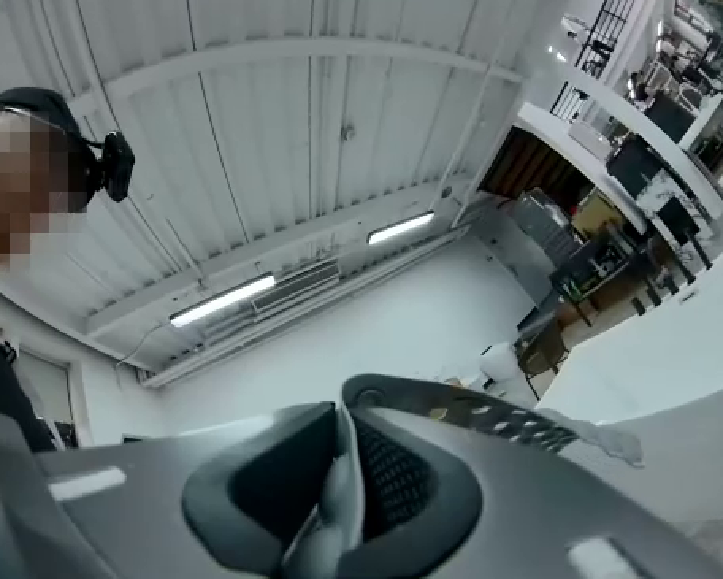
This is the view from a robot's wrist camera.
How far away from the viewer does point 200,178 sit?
Around 1.43 m.
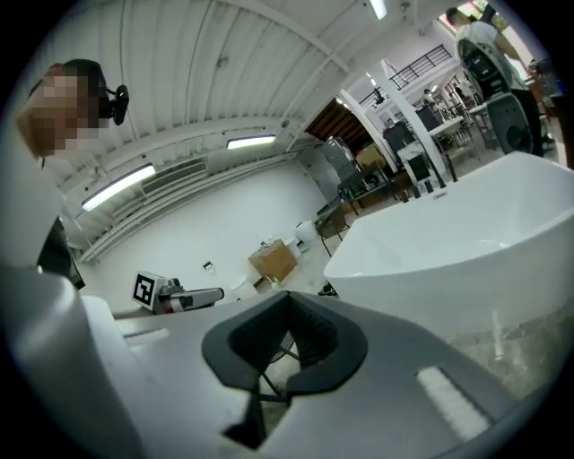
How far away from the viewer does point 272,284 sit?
Around 2.31 m.
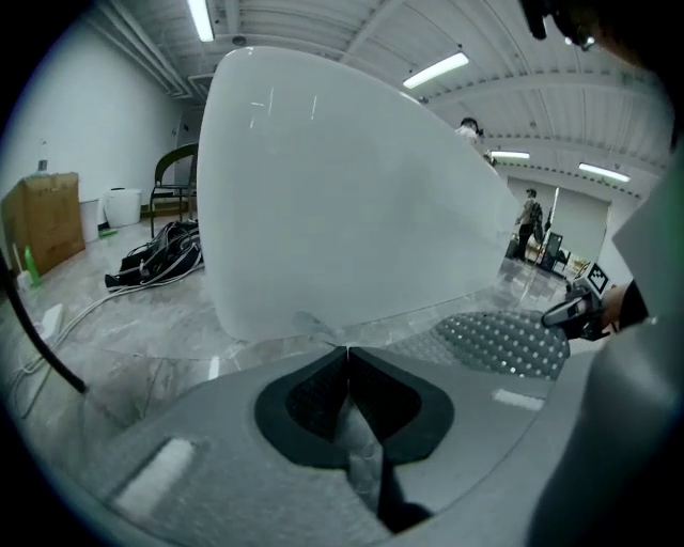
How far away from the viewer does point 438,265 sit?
Around 0.48 m.
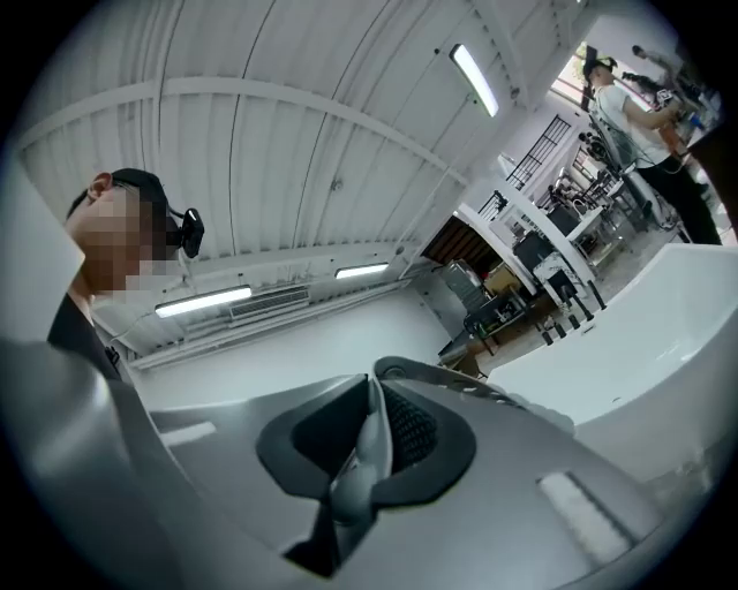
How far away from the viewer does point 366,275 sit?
Around 3.72 m.
